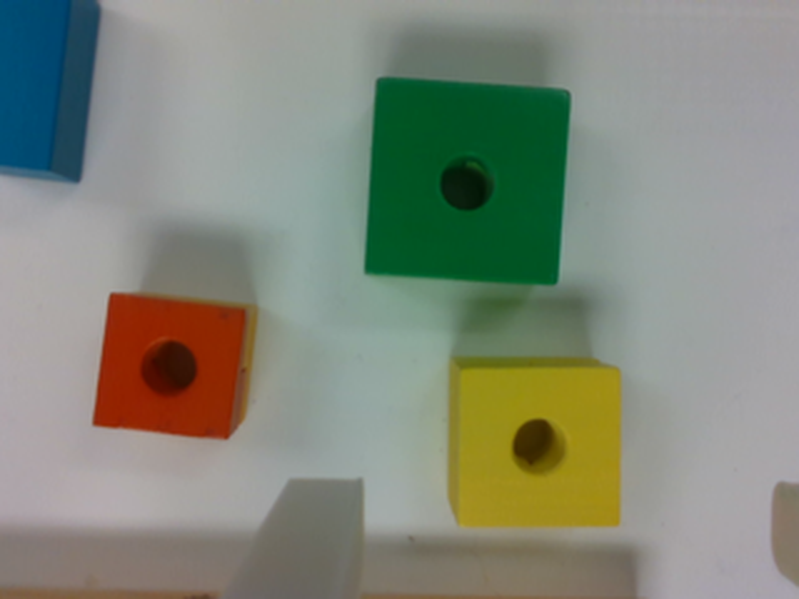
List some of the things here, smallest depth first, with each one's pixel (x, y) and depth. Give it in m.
- blue block: [46, 46]; 0.224 m
- orange wooden block: [183, 368]; 0.245 m
- green wooden block: [468, 180]; 0.249 m
- yellow wooden block: [533, 443]; 0.253 m

